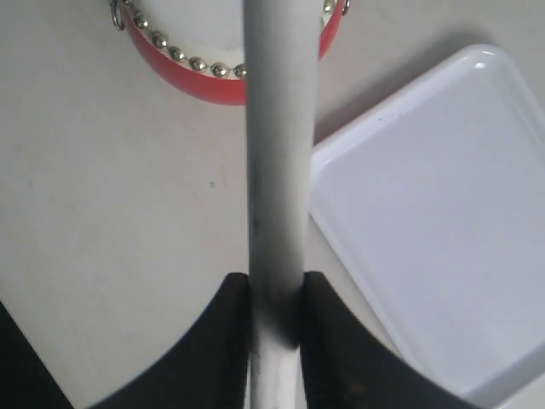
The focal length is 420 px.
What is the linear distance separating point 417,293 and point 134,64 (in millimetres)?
287

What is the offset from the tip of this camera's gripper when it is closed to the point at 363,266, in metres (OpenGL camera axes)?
(0.072, -0.028, -0.217)

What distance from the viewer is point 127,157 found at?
12.82 inches

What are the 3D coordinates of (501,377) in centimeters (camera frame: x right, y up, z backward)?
(18.9, -15.5, -34.8)

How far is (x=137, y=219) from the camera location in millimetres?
328

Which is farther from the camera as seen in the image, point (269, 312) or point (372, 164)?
point (372, 164)

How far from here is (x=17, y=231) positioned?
0.324 m

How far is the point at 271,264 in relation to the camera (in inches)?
3.81

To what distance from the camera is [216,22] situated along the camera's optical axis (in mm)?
220

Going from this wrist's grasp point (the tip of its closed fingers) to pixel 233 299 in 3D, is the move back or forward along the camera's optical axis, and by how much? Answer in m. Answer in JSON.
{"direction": "back", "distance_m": 0.022}

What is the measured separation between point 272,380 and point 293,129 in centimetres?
6.5

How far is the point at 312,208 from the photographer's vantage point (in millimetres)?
328

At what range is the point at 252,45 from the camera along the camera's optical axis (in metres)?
0.081

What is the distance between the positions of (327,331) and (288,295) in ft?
0.059

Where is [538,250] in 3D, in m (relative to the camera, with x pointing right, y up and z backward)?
(0.217, -0.050, -0.344)

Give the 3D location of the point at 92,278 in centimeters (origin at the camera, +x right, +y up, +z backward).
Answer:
(-13.9, -6.9, -32.8)

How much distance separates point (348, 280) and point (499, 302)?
0.125 m

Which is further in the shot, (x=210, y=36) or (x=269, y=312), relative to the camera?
(x=210, y=36)

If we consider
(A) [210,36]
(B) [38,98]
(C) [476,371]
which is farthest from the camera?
(C) [476,371]

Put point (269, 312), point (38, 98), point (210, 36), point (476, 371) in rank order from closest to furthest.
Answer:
point (269, 312) → point (210, 36) → point (38, 98) → point (476, 371)

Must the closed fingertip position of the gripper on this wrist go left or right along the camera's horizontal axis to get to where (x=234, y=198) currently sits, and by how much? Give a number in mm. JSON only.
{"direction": "left", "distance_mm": 30}

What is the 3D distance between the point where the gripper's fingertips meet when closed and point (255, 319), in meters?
0.018

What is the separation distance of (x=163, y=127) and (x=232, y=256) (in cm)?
11.4

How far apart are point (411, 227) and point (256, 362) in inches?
10.19

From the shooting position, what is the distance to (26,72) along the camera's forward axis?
0.320m

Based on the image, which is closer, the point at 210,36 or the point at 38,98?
the point at 210,36

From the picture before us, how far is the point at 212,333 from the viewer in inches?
3.29
